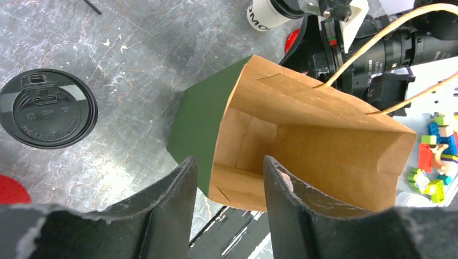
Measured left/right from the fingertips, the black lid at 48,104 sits 19.8 centimetres left.
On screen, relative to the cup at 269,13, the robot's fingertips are lower.
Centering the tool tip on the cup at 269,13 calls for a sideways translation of 6.7 centimetres right.
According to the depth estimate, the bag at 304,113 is 30.3 centimetres from the camera.
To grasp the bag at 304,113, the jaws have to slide right.
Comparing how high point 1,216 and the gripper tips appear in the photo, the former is lower.
